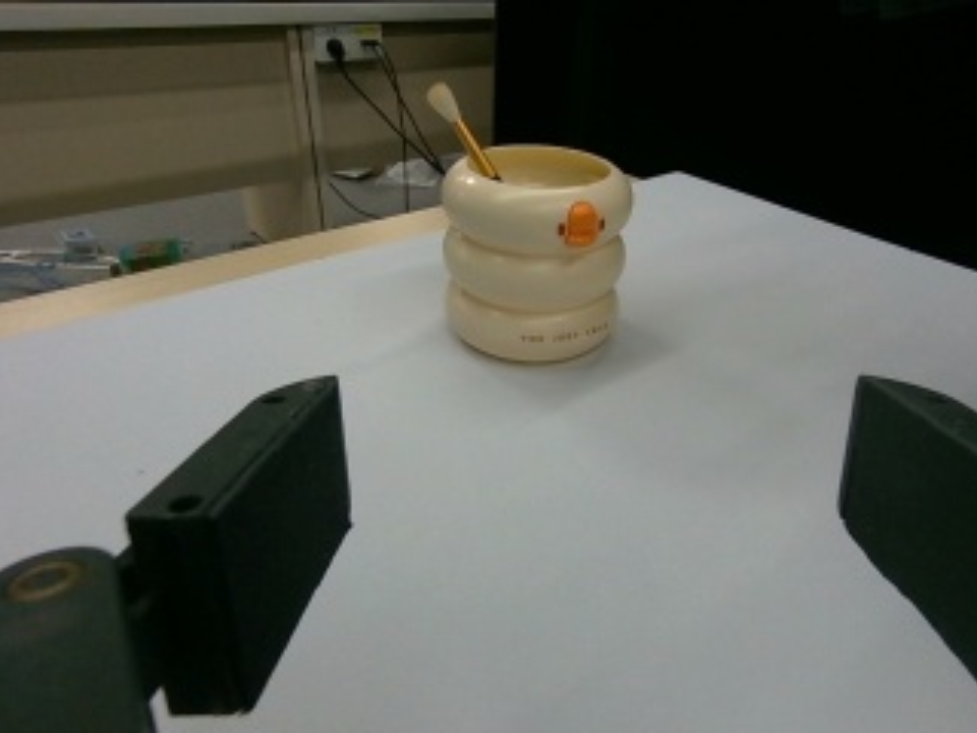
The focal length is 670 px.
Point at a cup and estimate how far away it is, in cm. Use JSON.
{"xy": [535, 221], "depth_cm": 32.3}
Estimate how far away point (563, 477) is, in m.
0.300
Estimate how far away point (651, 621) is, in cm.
23.9
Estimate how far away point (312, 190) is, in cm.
174.2
